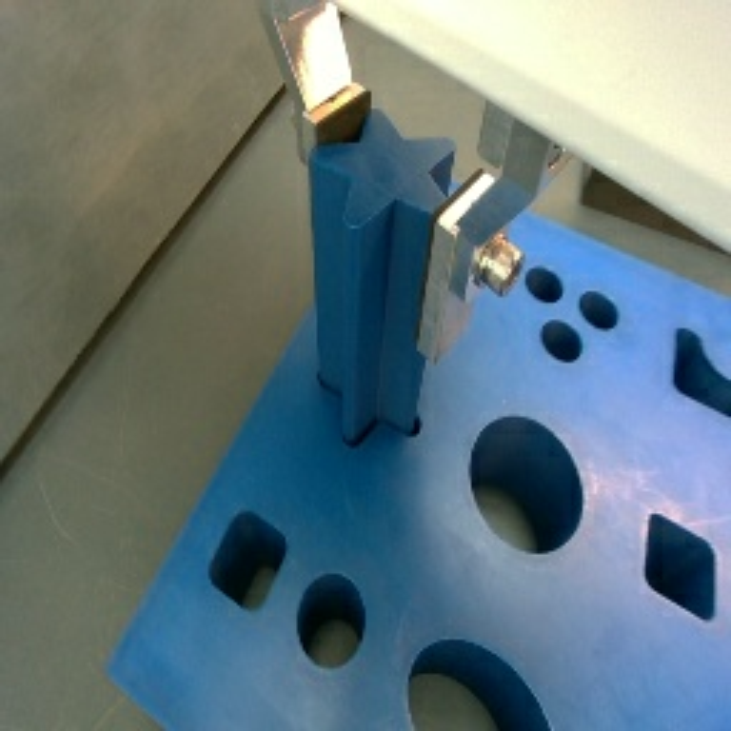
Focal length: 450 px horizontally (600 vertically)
the spot at pixel (324,169) camera depth = 125 millimetres
the spot at pixel (552,124) camera depth = 78 millimetres
the spot at pixel (321,69) camera depth = 128 millimetres
the spot at pixel (195,689) camera depth = 129 millimetres
